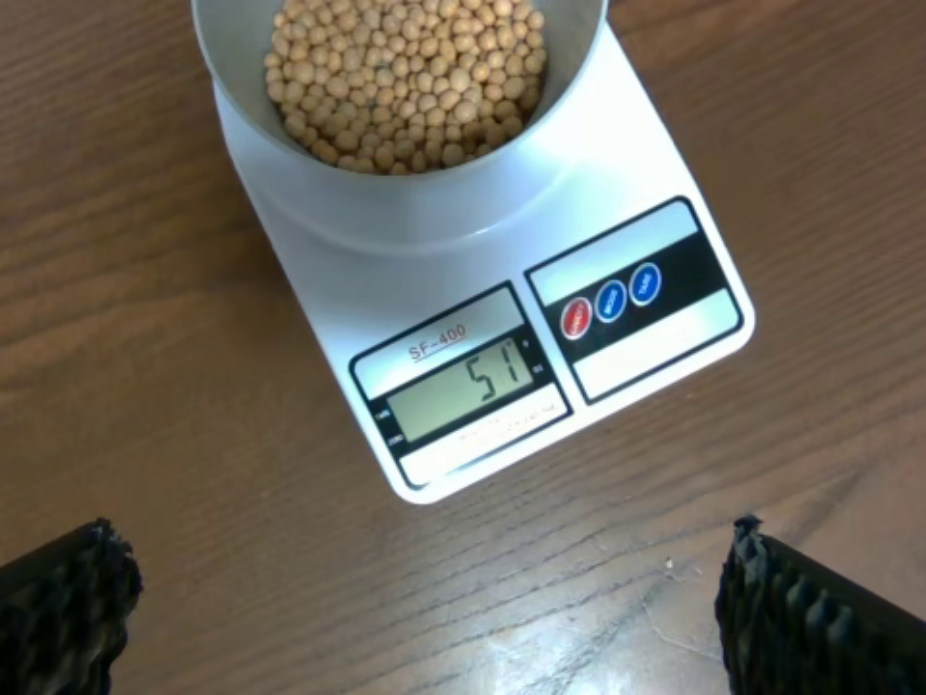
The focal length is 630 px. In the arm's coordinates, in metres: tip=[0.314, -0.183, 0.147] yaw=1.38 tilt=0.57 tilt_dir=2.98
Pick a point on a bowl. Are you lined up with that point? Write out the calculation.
Bowl: at (583, 56)
Going straight down, the gripper lands at: (436, 481)
Error right in the picture ≈ 0.042 m
Error up in the picture ≈ 0.126 m
Picture right, in the arm's axes = (cos(yaw), sin(yaw)) = (cos(1.38), sin(1.38)) = (0.190, 0.982)
Picture up, in the arm's axes = (-sin(yaw), cos(yaw)) = (-0.982, 0.190)
Move = error right · picture right + error up · picture up = 0.042 · (0.190, 0.982) + 0.126 · (-0.982, 0.190) = (-0.116, 0.065) m
New position = tip + move = (0.314, -0.183) + (-0.116, 0.065) = (0.198, -0.118) m
Length of the move = √((-0.116)² + 0.065²) = 0.133 m
Lined up (within 0.02 m)? 0.133 ≥ 0.02, so no
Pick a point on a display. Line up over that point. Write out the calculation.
Display: at (462, 377)
Going straight down, the gripper lands at: (436, 481)
Error right in the picture ≈ 0.009 m
Error up in the picture ≈ 0.038 m
Picture right, in the arm's axes = (cos(yaw), sin(yaw)) = (cos(1.38), sin(1.38)) = (0.190, 0.982)
Picture up, in the arm's axes = (-sin(yaw), cos(yaw)) = (-0.982, 0.190)
Move = error right · picture right + error up · picture up = 0.009 · (0.190, 0.982) + 0.038 · (-0.982, 0.190) = (-0.036, 0.016) m
New position = tip + move = (0.314, -0.183) + (-0.036, 0.016) = (0.278, -0.167) m
Length of the move = √((-0.036)² + 0.016²) = 0.039 m
Lined up to begin with (within 0.02 m)? 0.039 ≥ 0.02, so no
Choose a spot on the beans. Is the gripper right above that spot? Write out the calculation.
Beans: at (409, 78)
Going straight down, the gripper lands at: (436, 481)
Error right in the picture ≈ -0.010 m
Error up in the picture ≈ 0.136 m
Picture right, in the arm's axes = (cos(yaw), sin(yaw)) = (cos(1.38), sin(1.38)) = (0.190, 0.982)
Picture up, in the arm's axes = (-sin(yaw), cos(yaw)) = (-0.982, 0.190)
Move = error right · picture right + error up · picture up = -0.010 · (0.190, 0.982) + 0.136 · (-0.982, 0.190) = (-0.135, 0.016) m
New position = tip + move = (0.314, -0.183) + (-0.135, 0.016) = (0.179, -0.167) m
Length of the move = √((-0.135)² + 0.016²) = 0.136 m
Lined up (within 0.02 m)? 0.136 ≥ 0.02, so no
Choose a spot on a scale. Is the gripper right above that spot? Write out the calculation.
Scale: at (330, 290)
Going straight down, the gripper lands at: (436, 481)
Error right in the picture ≈ -0.040 m
Error up in the picture ≈ 0.069 m
Picture right, in the arm's axes = (cos(yaw), sin(yaw)) = (cos(1.38), sin(1.38)) = (0.190, 0.982)
Picture up, in the arm's axes = (-sin(yaw), cos(yaw)) = (-0.982, 0.190)
Move = error right · picture right + error up · picture up = -0.040 · (0.190, 0.982) + 0.069 · (-0.982, 0.190) = (-0.075, -0.026) m
New position = tip + move = (0.314, -0.183) + (-0.075, -0.026) = (0.239, -0.209) m
Length of the move = √((-0.075)² + (-0.026)²) = 0.079 m
Lined up (within 0.02 m)? 0.079 ≥ 0.02, so no
